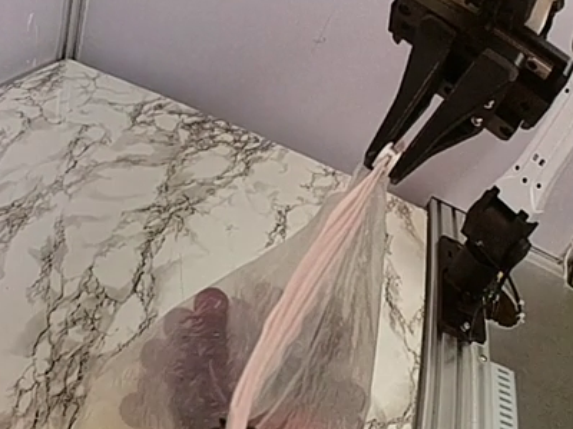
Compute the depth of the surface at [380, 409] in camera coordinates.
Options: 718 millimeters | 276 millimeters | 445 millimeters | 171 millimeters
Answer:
445 millimeters
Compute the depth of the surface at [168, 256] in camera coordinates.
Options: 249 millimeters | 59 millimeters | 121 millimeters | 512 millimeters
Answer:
512 millimeters
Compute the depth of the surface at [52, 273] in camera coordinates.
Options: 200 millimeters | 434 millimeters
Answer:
434 millimeters
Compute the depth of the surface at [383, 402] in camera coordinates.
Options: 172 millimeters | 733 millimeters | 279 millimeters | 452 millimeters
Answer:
452 millimeters
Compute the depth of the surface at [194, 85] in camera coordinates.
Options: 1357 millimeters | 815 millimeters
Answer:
815 millimeters
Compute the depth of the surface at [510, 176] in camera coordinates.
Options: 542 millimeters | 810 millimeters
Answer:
542 millimeters
